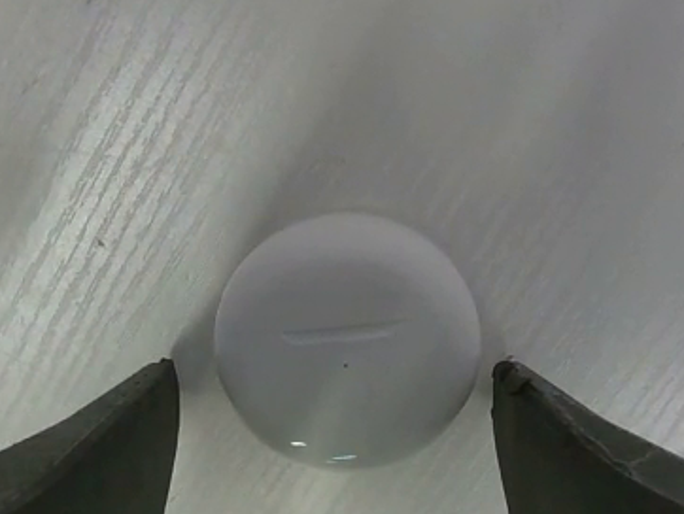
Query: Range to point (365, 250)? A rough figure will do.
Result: The camera is 14 cm from point (365, 250).
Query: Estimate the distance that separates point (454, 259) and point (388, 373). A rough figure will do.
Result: They're about 3 cm apart.
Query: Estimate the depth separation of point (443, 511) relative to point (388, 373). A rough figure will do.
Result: Roughly 2 cm farther from the camera.
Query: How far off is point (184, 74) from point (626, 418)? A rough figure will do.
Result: Around 11 cm.
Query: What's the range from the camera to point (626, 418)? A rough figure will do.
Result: Maybe 15 cm.
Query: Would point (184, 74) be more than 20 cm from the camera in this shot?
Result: No.
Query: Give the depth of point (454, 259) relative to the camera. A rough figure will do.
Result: Roughly 15 cm.
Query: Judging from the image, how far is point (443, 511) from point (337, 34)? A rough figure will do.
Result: 10 cm
